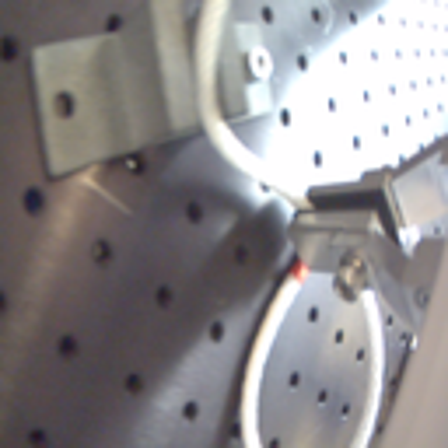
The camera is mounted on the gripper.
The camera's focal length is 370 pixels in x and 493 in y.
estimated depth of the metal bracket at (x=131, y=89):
0.102 metres
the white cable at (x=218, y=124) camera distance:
0.104 metres
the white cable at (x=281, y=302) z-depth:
0.144 metres
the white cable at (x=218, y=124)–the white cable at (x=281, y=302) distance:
0.065 metres
